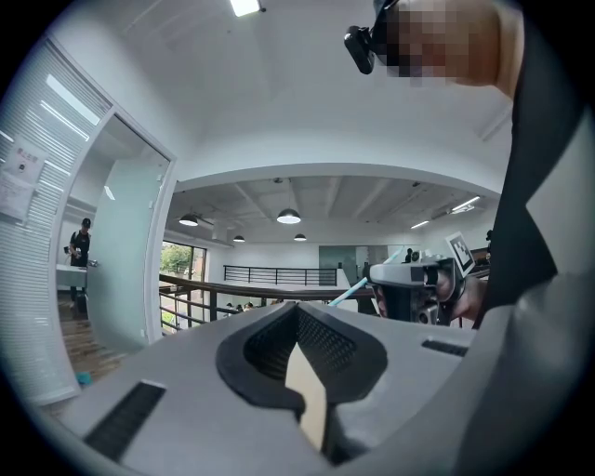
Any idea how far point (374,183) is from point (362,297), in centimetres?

426

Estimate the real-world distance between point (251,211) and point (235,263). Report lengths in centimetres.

311

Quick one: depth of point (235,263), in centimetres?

701

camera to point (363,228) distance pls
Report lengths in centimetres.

703

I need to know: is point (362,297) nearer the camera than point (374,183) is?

Yes.

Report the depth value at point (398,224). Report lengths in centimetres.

700

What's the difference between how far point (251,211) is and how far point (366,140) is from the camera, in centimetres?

445

